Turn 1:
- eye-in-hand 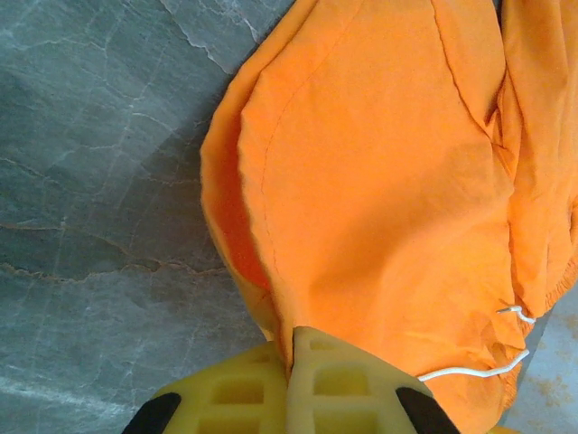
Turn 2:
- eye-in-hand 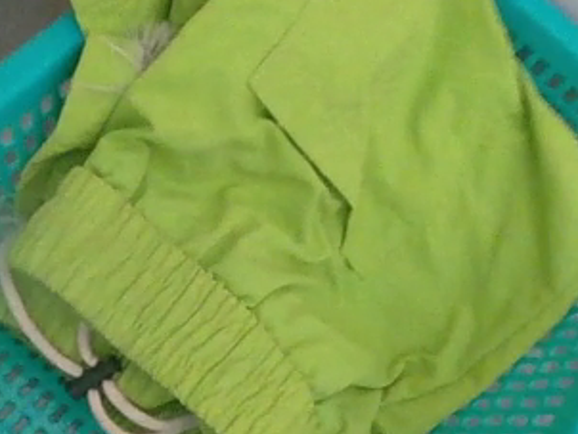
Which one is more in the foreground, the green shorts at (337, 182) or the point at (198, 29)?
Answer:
the point at (198, 29)
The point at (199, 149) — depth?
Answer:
29.5 centimetres
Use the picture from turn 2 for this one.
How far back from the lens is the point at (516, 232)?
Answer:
37.5 centimetres
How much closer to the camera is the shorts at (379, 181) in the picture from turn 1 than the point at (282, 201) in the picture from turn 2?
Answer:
12.0 centimetres
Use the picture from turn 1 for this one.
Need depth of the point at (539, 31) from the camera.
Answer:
25.5 centimetres
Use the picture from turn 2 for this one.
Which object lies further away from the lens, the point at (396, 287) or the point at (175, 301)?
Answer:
the point at (396, 287)
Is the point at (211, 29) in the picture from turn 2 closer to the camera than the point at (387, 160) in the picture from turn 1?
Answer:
no
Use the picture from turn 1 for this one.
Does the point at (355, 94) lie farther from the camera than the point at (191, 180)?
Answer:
yes
